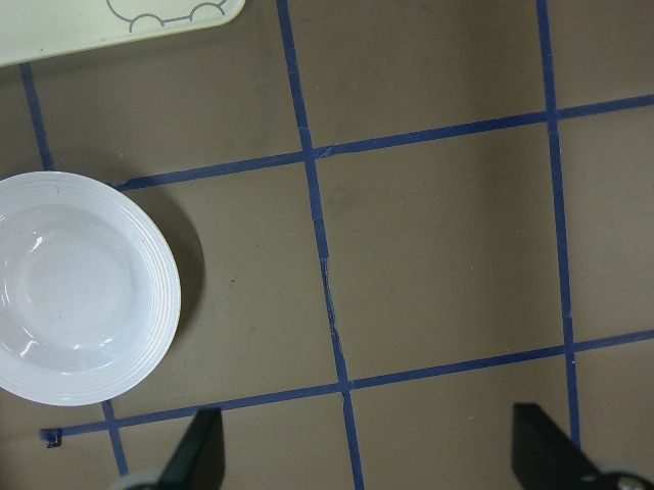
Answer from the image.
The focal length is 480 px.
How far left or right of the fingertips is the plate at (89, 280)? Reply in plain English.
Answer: To line the gripper up with the plate at (89, 280), it needs to move 24.9 cm to the left.
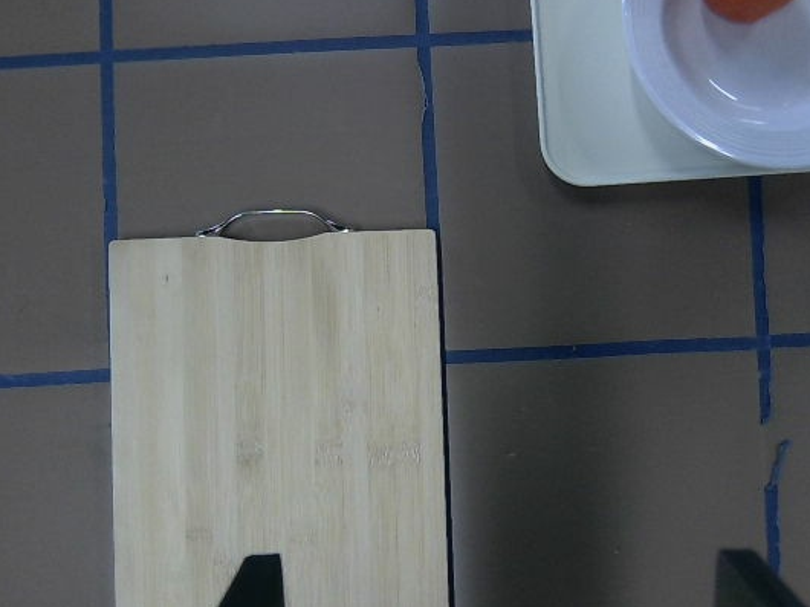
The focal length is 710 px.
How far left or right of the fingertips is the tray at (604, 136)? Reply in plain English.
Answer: To line the gripper up with the tray at (604, 136), it needs to move 11.6 cm to the right.
